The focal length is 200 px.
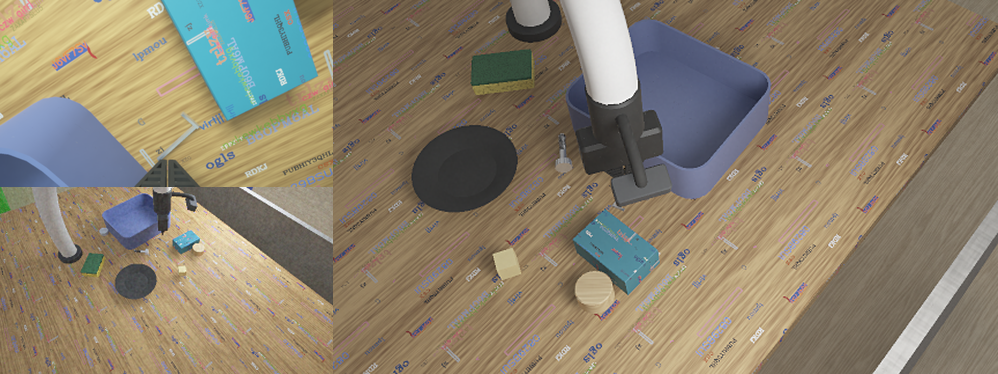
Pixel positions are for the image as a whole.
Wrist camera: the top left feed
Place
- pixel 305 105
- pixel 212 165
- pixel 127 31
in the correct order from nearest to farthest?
pixel 127 31, pixel 305 105, pixel 212 165

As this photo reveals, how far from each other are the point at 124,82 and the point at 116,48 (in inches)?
1.02

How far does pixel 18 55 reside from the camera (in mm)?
151

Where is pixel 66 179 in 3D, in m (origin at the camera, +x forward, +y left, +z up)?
(0.112, 0.055, -0.047)

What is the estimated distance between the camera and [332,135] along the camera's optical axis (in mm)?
178

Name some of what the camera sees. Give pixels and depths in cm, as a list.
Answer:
- hex key [182, 137]: 17.3 cm
- box [244, 48]: 11.5 cm

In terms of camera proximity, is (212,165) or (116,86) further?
(212,165)

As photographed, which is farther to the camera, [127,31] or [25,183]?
[25,183]

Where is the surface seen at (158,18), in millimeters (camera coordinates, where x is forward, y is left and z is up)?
(143, 6, 53)

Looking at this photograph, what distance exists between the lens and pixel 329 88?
16.3 centimetres

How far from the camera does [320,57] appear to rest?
0.15m

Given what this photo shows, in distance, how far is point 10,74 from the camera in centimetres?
15.6

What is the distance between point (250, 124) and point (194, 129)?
48 mm

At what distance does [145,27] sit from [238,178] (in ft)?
0.53

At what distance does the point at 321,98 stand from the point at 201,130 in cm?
10.0

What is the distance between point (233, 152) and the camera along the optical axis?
183 mm

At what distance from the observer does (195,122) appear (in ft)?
0.56

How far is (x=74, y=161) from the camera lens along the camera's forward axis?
0.12m
